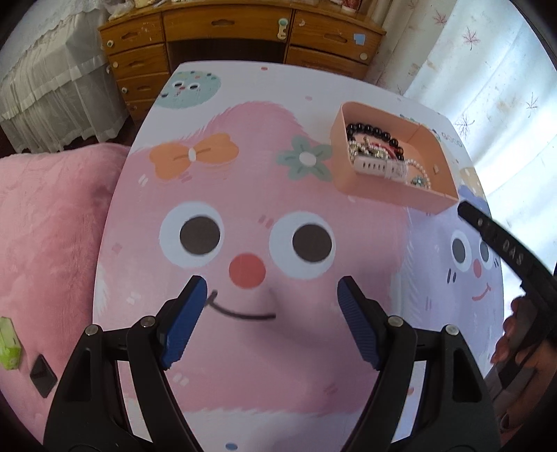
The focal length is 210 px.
If I'm looking through this camera, how far away is the surface at (357, 292)? Measure in cm.
Answer:
~9.6cm
How much distance separates the camera from the surface at (393, 317)? Measure in cm.
Answer:
~7.2cm
Am I right that the surface at (146, 381) is closer to the camera than the surface at (143, 301), or not? Answer yes or no.
Answer:
yes
please estimate depth for the surface at (115, 169)
Measure in cm.
Answer:
~40.2cm
What depth would a depth sensor at the camera report for the surface at (310, 394)? Measure in cm.
Answer:
~15.6cm
How far does the surface at (357, 292) sit from the surface at (393, 317)? Measure in cm.
Answer:
~2.6cm
The surface at (212, 200) is how far from the camera? Measure in cm.
Answer:
~22.0cm
